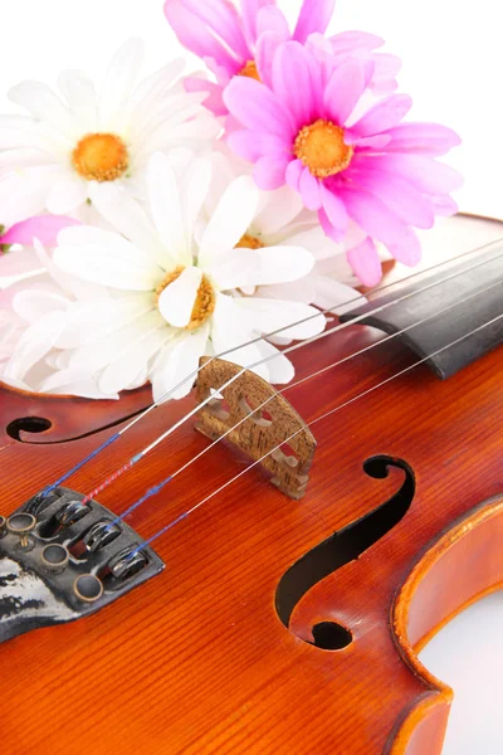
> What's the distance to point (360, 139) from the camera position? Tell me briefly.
Along the camera's viewing axis, point (360, 139) is 41.5 cm out.
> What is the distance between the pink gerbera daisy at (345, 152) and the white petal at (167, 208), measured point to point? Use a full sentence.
The distance of the pink gerbera daisy at (345, 152) from the white petal at (167, 208) is about 5.3 cm.
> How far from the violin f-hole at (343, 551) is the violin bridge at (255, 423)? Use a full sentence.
The distance from the violin bridge at (255, 423) to the violin f-hole at (343, 551) is 4.0 cm.
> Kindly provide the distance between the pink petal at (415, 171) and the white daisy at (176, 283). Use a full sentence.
Going straight from the pink petal at (415, 171) to the white daisy at (176, 283) covers 7.7 cm.
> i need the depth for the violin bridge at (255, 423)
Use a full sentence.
Along the camera's viewing axis, the violin bridge at (255, 423) is 38.9 cm out.
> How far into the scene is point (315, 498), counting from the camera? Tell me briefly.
The image puts point (315, 498) at a depth of 39.0 cm.
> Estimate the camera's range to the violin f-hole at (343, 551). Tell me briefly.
The depth of the violin f-hole at (343, 551) is 38.3 cm.
